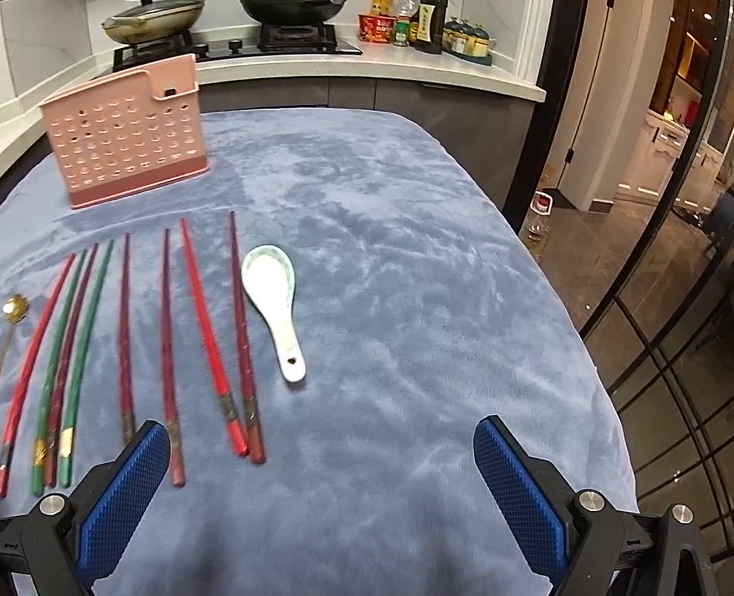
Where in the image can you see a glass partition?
[717,276]

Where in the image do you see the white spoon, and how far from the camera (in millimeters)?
[273, 306], 259 millimeters

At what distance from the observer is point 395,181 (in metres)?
0.40

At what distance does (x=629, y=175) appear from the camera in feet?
7.57

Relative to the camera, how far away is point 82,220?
0.33 m

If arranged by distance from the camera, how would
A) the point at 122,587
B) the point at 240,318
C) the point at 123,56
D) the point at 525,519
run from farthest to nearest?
the point at 123,56 → the point at 240,318 → the point at 122,587 → the point at 525,519

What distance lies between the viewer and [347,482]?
0.613ft

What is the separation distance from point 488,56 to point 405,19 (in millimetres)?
325

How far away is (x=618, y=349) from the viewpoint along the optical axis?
4.334ft

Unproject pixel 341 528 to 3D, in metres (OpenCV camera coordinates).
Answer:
(-0.010, 0.118, 0.168)

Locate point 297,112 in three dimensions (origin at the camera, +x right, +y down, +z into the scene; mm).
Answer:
(-112, -323, 588)

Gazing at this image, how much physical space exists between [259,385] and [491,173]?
1.14 m

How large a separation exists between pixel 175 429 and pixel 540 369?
248 mm

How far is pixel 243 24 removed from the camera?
1068 mm

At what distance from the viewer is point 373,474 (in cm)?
19.1

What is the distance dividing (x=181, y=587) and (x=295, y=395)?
0.13m

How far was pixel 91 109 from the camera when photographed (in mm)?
286

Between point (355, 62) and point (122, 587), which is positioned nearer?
point (122, 587)
